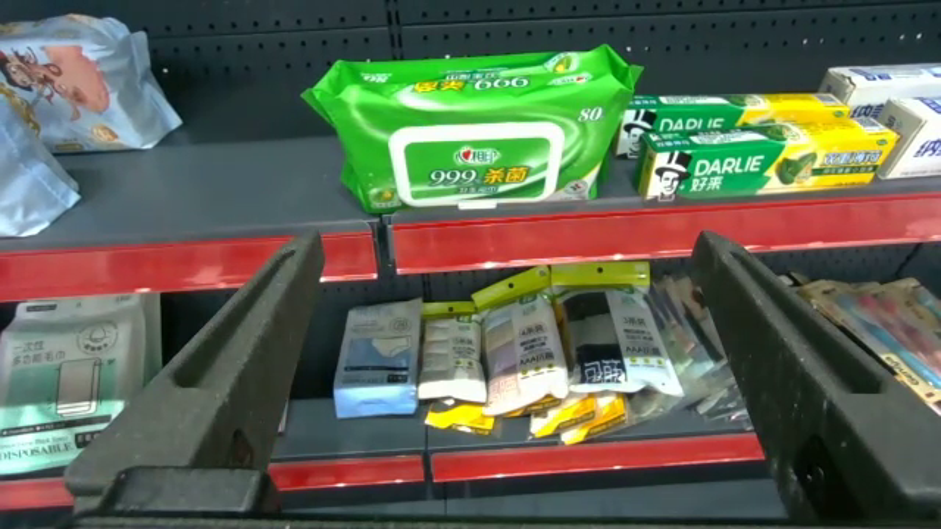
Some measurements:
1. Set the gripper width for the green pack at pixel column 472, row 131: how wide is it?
I'd say 10.4 cm.
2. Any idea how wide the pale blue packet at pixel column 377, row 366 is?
About 11.7 cm across.
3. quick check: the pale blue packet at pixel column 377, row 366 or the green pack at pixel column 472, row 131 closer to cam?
Looks like the green pack.
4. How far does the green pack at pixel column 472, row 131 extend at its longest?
It measures roughly 18.5 cm.
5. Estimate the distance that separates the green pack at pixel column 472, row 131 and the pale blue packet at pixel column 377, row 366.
~49.5 cm
